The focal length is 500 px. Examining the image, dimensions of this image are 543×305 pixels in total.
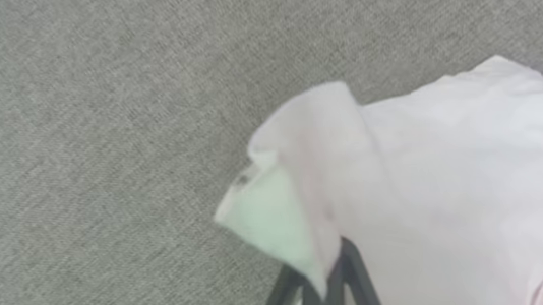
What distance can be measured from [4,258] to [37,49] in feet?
0.268

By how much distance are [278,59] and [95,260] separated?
100 millimetres

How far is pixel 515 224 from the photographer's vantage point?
16.8cm

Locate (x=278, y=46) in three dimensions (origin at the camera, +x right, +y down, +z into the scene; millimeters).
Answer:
(3, -39, 192)

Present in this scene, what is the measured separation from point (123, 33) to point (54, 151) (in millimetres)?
52

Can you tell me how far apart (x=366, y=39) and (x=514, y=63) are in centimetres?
5.4

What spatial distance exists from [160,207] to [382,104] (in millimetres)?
89

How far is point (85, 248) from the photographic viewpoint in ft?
0.627

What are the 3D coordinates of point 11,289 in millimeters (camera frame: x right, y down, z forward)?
(-96, 51, 194)

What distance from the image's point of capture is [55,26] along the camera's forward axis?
0.213 m

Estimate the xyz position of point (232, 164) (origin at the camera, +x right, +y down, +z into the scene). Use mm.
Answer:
(-14, 4, 186)

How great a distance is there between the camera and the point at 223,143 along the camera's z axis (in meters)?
0.188

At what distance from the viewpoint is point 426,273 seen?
0.554 feet

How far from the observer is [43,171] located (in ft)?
0.659

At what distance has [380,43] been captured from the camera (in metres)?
0.185

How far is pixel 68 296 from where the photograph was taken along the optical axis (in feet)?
0.620

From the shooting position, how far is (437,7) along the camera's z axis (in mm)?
184

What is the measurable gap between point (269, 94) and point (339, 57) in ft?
0.094
